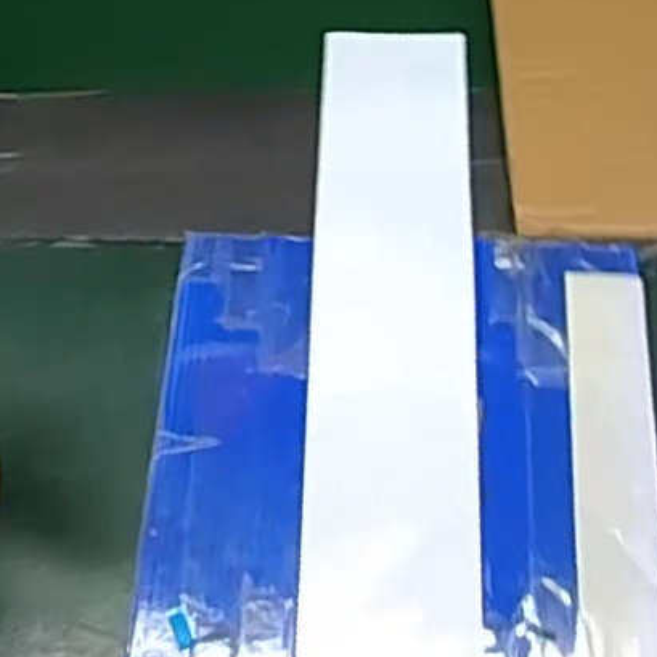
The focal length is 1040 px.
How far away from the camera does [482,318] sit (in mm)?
429

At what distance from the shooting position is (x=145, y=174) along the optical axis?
1.566 ft

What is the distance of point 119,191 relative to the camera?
1.551ft

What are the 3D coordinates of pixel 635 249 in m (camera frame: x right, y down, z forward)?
(0.128, -0.034, 0.442)

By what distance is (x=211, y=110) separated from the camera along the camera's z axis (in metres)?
0.492

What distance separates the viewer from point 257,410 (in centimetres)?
41.9

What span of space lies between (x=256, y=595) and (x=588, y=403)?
0.484ft

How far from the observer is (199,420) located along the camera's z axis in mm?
419

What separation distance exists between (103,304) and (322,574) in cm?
14.4

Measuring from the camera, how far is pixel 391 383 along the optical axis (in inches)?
16.59

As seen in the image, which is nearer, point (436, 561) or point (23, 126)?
point (436, 561)

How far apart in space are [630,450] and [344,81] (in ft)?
0.676

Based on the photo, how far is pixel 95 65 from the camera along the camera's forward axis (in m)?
0.512

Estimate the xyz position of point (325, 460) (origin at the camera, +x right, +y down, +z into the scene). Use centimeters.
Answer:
(-0.2, 5.0, 41.2)

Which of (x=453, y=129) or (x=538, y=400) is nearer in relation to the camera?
(x=538, y=400)

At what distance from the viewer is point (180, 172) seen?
1.561 feet

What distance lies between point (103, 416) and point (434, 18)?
24.7 centimetres

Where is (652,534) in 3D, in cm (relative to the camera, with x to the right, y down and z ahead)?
(11.9, 7.4, 40.3)

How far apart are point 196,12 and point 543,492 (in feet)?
0.992

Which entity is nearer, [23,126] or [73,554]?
[73,554]
